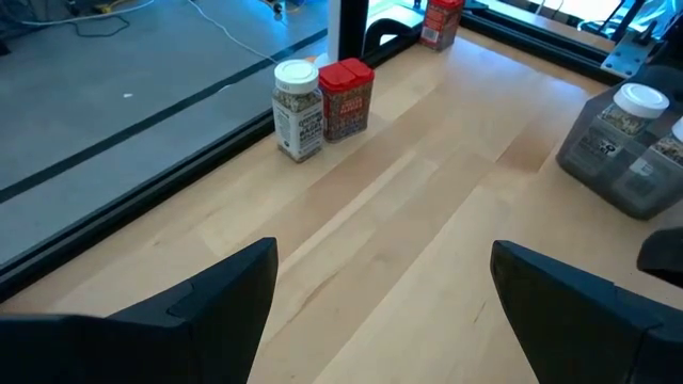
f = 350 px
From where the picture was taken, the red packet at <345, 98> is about 401 millimeters away.
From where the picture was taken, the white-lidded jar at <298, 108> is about 358 millimeters away.
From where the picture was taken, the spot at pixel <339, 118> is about 420 millimeters away.
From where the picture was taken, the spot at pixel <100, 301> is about 297 millimeters away.
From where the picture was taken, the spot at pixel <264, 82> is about 2009 millimeters away.
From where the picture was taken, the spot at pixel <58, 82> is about 1881 millimeters away.
